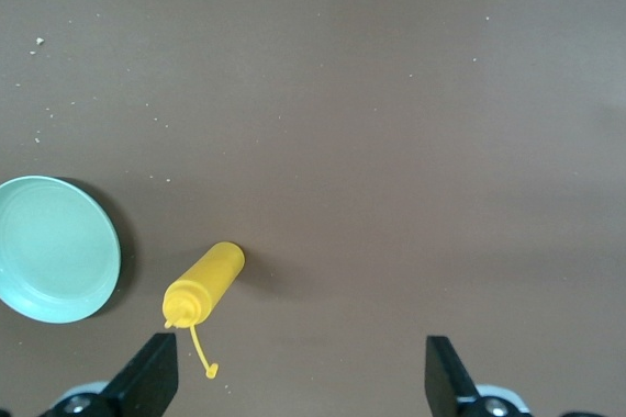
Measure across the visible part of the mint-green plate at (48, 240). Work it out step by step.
Physical span: about 19.5 cm
Edge pixels: (49, 178), (49, 322)
Span in the image = 322 - 178 = 144 px
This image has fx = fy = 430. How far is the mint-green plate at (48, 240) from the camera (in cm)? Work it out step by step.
Depth = focal length * physical span / span in the image = 430 * 19.5 / 144 = 58.2 cm
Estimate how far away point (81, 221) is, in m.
0.548
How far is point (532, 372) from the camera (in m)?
0.538
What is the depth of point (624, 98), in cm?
46.8
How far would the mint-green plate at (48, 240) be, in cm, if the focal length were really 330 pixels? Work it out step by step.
Depth = focal length * physical span / span in the image = 330 * 19.5 / 144 = 44.7 cm
